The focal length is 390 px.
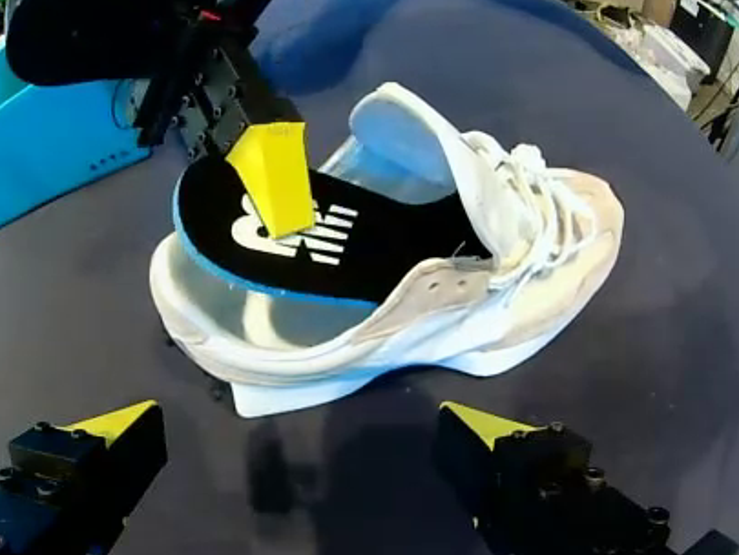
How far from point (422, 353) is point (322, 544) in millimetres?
131

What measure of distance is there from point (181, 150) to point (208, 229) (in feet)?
0.927

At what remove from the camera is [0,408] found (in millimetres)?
216

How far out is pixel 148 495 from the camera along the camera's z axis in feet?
0.646

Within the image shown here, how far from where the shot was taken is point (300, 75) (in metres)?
0.378

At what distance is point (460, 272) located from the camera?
14.8 centimetres

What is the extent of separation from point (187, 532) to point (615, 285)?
34.3 centimetres

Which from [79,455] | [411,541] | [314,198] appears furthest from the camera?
[411,541]

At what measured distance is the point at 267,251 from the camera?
0.420 ft

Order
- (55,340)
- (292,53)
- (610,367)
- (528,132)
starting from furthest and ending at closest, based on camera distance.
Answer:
(292,53)
(528,132)
(55,340)
(610,367)

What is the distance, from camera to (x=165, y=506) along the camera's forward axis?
195 millimetres

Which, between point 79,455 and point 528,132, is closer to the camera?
point 79,455

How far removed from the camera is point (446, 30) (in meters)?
0.412

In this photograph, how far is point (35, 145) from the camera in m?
0.259

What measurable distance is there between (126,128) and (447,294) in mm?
335

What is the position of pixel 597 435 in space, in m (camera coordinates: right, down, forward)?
(0.154, 0.102, 0.207)

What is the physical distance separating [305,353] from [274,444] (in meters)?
0.099

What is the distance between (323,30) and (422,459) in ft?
1.594

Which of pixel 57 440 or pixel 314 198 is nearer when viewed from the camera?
pixel 57 440

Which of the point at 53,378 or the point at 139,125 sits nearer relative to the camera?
the point at 139,125

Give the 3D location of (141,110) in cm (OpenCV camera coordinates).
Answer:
(-10.6, -8.1, 14.8)

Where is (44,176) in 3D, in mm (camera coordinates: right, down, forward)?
(-343, -109, 294)

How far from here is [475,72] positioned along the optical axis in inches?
14.42
